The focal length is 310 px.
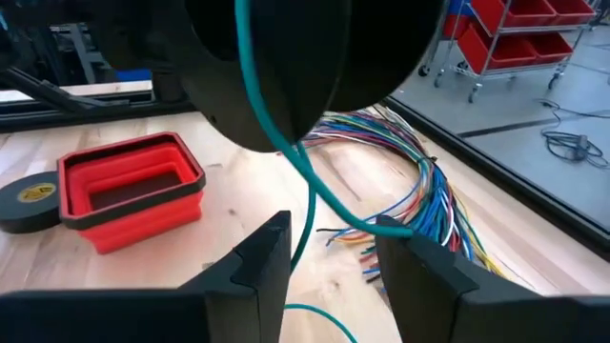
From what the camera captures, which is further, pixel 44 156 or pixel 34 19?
pixel 44 156

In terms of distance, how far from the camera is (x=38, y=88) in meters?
0.425

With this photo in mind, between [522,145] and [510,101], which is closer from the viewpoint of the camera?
[522,145]

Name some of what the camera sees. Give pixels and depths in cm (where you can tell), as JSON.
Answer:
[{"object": "spool", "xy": [285, 57], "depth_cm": 5.7}, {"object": "wire", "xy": [310, 214]}]

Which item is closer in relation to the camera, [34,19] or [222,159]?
[34,19]

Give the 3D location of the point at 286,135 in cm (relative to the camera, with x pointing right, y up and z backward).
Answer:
(-0.4, 0.8, -6.6)

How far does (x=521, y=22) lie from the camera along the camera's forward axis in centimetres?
243.6

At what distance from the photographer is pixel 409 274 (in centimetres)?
7.7

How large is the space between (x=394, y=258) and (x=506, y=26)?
304.4 centimetres

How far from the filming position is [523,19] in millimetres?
2423

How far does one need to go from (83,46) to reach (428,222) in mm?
2444

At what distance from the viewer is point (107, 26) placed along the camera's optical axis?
0.352 feet

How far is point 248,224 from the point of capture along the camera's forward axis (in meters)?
0.311

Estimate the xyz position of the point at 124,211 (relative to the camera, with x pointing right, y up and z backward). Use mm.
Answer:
(-150, -32, -253)

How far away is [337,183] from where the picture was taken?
37.4 centimetres

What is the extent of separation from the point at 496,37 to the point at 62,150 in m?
2.937

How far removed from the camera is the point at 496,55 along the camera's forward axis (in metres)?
2.621

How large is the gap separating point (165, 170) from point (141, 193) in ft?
0.131
